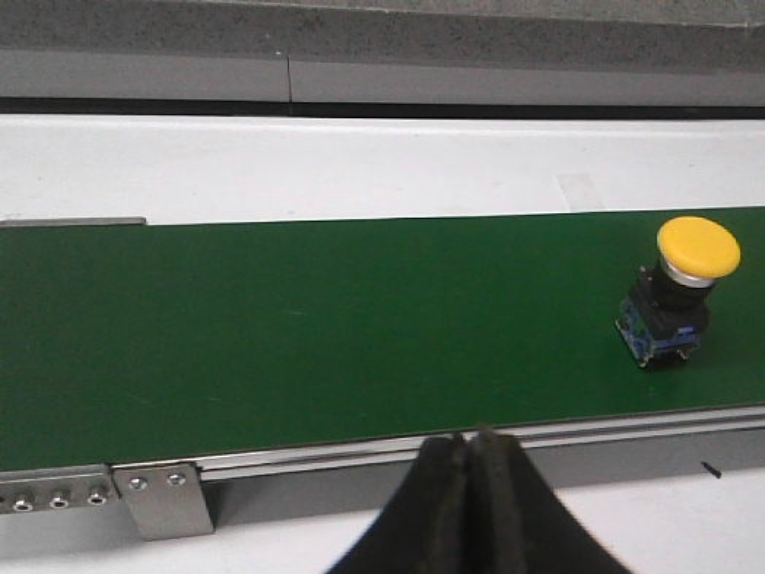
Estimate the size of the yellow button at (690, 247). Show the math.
True span ≈ 3.5 cm
Endpoints: (659, 247), (739, 247)
Apparent span = 739 - 659 = 80 px
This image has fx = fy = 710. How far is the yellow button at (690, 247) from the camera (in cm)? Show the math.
Depth = focal length * true span / apparent span = 710 * 3.5 / 80 = 31.1 cm
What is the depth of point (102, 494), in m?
0.31
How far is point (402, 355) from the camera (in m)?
0.36
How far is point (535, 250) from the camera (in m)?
0.42
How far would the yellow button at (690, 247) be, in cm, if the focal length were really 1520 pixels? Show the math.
Depth = focal length * true span / apparent span = 1520 * 3.5 / 80 = 66.5 cm
